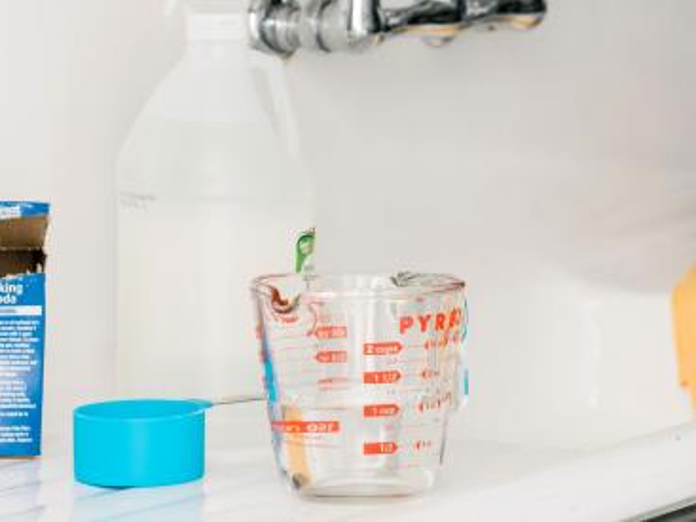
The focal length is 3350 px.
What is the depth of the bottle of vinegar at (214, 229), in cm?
179.1
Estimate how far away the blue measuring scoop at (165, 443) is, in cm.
160.7
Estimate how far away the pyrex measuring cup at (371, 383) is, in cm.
156.2
